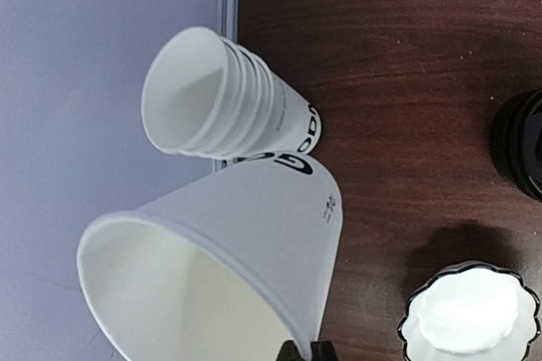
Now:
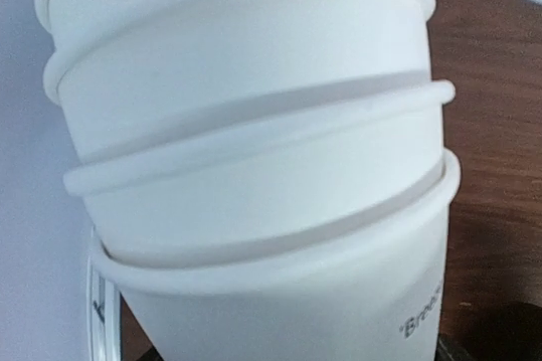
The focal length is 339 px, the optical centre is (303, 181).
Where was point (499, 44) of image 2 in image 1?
out of view
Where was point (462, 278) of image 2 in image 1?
[485, 75]
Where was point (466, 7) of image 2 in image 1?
out of view
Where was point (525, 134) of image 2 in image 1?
out of view
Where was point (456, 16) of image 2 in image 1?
out of view
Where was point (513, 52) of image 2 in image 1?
out of view
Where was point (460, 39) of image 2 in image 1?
out of view
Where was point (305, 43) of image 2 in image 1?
out of view
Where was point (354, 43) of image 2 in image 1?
out of view
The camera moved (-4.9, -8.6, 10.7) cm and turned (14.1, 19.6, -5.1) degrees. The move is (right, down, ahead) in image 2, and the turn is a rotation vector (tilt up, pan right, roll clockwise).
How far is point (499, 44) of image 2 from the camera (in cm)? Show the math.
Match in image 1: out of view, so can't triangulate
Depth ~ 25.1 cm
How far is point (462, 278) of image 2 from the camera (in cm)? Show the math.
Match in image 1: (485, 75)
Lens distortion: too large to triangulate
Depth ~ 23.1 cm
